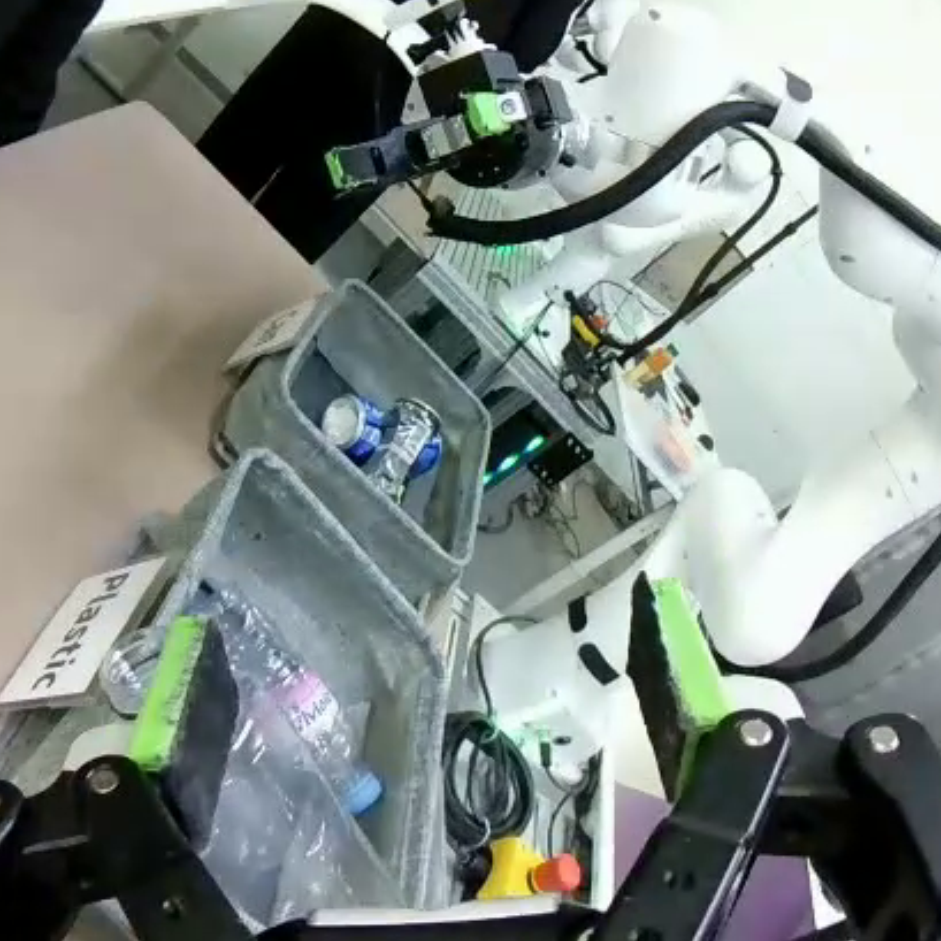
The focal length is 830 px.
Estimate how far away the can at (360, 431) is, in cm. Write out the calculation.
Physical span: about 5.8 cm
Opposite edges: (330, 406), (378, 445)
Span in the image = sqrt((378 - 330)^2 + (445 - 406)^2) = 62 px
Distance = focal length * physical span / span in the image = 830 * 5.8 / 62 = 77.6 cm
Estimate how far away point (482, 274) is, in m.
2.009
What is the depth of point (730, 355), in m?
3.281
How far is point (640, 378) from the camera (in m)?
2.250
